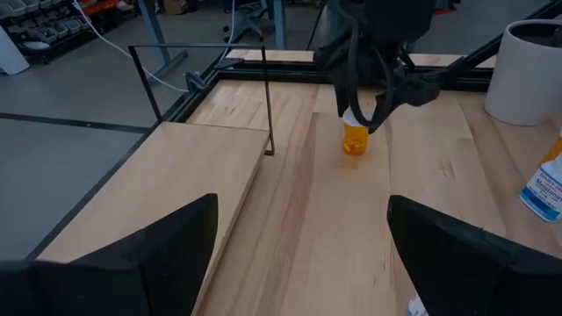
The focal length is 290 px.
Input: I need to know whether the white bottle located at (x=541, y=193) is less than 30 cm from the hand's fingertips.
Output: No.
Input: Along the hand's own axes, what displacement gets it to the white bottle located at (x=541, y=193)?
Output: 30.7 cm to the right, 10.1 cm down and 21.6 cm forward.
